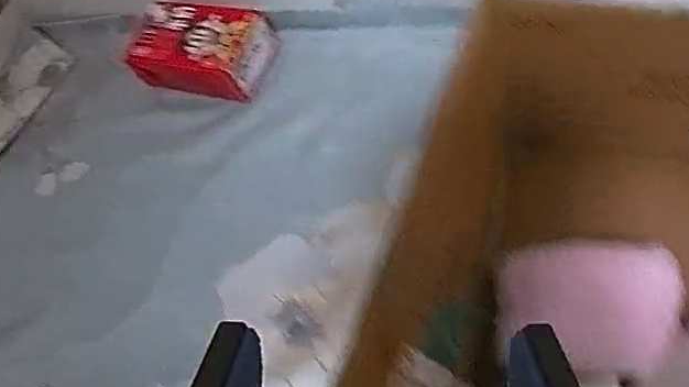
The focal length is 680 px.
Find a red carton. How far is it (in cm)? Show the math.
Location: (211, 51)
Edges: (195, 93), (208, 4)
Size in pixels = √((208 − 195)² + (93 − 4)²) = 90 px
Physical size ≈ 5.5 cm
Depth = focal length × physical size / size in pixels = 680 × 5.5 / 90 = 41.6 cm
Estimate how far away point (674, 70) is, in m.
0.262
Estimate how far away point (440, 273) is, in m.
0.249
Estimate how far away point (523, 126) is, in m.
0.315
